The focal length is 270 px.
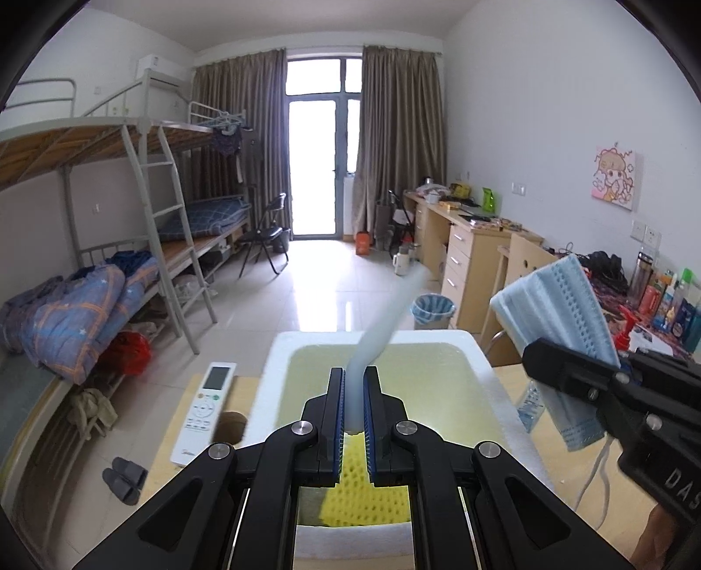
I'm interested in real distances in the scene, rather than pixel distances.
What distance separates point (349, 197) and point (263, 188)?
110.0 cm

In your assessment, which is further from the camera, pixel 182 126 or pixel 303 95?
pixel 303 95

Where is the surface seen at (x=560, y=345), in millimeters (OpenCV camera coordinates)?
(85, 17, 86)

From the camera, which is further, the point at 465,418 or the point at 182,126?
the point at 182,126

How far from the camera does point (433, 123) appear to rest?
2655 mm

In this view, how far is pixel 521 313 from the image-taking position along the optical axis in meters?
0.103

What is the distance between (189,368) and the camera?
134.8 centimetres

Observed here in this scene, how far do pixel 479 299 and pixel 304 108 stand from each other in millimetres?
3038

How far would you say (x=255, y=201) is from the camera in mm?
3052

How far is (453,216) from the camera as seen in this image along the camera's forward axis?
167.8 cm

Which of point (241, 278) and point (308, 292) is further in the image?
point (241, 278)

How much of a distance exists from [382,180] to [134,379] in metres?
3.152

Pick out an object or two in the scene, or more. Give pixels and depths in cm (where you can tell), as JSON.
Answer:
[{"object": "white remote control", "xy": [203, 413], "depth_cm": 29.2}, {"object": "yellow sponge", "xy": [362, 494]}, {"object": "white foam box", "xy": [495, 386], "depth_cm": 16.8}, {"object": "white foam strip", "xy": [384, 322]}, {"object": "wooden table", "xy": [547, 472]}]

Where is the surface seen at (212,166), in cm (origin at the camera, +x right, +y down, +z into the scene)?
(-182.0, -179.0, 281.5)

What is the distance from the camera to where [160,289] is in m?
1.370

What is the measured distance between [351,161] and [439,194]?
1.360 meters

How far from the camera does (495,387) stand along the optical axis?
0.167 m

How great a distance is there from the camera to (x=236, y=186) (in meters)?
2.936
